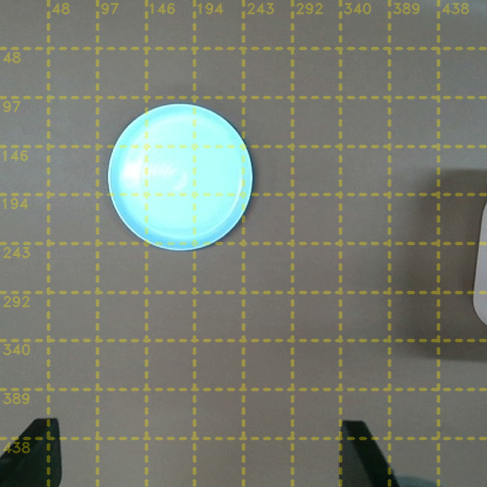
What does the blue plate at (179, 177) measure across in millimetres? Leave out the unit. 186
